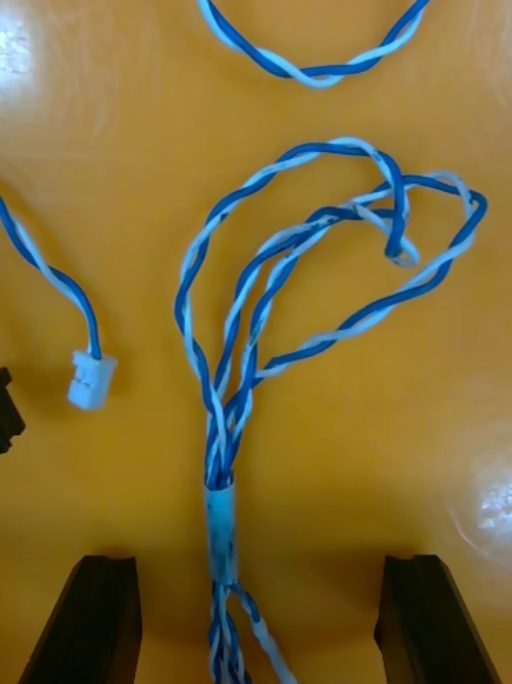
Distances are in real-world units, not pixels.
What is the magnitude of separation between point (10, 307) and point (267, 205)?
0.04 meters

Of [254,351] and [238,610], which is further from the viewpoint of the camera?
[238,610]

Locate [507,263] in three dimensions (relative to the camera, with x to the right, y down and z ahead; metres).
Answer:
(0.038, -0.012, 0.081)

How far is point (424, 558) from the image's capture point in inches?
3.92

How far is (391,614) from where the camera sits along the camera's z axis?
94 millimetres

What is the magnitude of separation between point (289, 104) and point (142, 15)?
0.02 meters

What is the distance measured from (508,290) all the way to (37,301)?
0.07 m

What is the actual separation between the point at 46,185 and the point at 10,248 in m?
0.01

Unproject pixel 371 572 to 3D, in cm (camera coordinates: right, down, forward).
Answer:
(2.2, 4.3, 10.5)

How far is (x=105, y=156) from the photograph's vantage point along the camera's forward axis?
0.07m

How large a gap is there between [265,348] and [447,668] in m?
0.05

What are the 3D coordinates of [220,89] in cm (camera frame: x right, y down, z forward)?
(-0.5, -3.4, 7.2)

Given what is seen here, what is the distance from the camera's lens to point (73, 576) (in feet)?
0.32

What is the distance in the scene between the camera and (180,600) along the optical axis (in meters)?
0.11

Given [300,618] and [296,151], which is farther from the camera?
[300,618]

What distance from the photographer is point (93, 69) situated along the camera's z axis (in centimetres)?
7.1

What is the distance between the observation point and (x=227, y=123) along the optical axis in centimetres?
7.3

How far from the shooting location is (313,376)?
89 millimetres

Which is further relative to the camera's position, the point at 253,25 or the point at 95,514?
the point at 95,514

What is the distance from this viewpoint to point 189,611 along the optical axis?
10.9 cm

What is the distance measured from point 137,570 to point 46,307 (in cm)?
5.3
